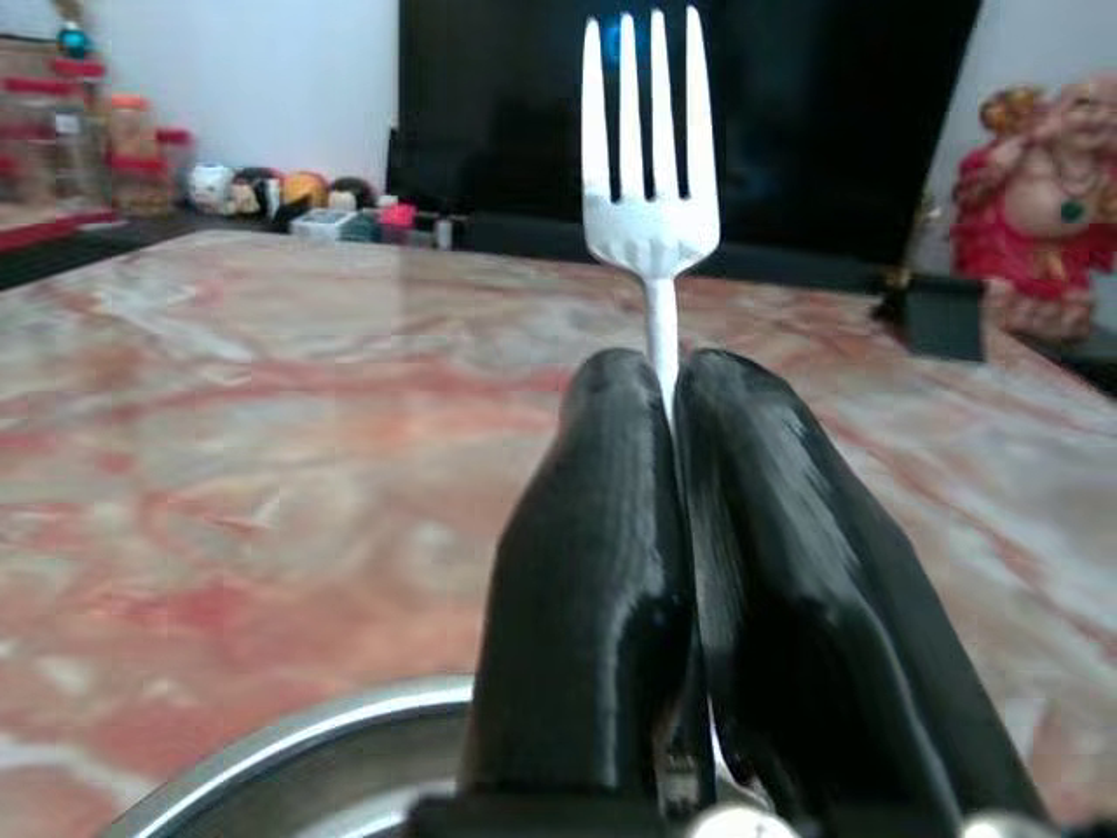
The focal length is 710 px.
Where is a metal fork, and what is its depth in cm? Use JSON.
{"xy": [657, 236], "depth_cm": 11.6}
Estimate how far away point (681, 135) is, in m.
0.13
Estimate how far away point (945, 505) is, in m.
0.36
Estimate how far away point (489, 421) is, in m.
0.41
